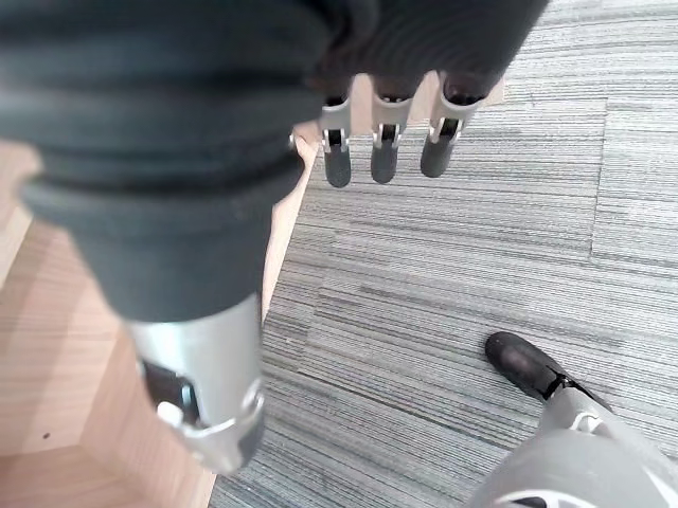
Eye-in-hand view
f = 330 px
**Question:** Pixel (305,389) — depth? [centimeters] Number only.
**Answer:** 56.4

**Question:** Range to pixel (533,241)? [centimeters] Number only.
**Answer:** 51.1

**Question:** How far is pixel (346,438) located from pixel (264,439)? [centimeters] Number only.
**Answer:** 14.0

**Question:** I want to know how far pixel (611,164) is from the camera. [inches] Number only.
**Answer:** 19.9

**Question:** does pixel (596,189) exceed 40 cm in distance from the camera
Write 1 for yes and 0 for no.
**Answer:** 1

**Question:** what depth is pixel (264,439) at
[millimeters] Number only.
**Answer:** 559

